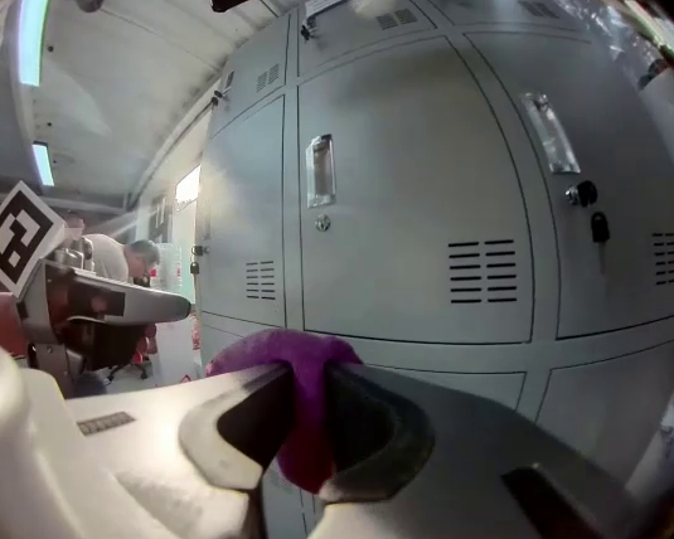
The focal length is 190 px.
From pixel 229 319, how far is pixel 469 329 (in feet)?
1.173

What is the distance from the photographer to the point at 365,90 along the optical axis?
7.99 inches

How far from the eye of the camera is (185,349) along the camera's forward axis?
3.296 ft

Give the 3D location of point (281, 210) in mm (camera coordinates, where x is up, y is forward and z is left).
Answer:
(85, 260, 80)

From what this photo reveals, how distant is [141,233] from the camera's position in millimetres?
2112

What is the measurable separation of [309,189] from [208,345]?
386 mm

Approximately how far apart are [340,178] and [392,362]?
0.221 m

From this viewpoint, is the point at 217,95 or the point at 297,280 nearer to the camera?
the point at 297,280

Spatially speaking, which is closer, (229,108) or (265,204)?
(265,204)

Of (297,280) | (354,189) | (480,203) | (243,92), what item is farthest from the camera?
(243,92)

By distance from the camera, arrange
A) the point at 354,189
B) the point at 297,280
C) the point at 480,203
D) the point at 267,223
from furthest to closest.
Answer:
the point at 267,223 > the point at 297,280 > the point at 354,189 > the point at 480,203

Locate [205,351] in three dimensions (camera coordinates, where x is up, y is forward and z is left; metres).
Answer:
(-0.193, 0.355, 0.292)

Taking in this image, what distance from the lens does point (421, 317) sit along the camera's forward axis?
184 millimetres

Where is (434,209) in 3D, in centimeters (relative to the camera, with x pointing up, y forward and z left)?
(5.9, 17.9, -9.9)

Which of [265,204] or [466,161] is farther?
[265,204]

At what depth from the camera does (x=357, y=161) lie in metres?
0.212

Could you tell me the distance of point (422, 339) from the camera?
0.183 meters

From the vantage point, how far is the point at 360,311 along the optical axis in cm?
21.1

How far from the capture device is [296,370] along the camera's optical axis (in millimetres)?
95

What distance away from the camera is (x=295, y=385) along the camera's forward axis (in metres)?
0.094

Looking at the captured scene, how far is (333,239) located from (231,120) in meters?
0.409

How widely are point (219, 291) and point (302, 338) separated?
0.303 meters

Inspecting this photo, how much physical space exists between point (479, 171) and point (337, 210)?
0.528ft
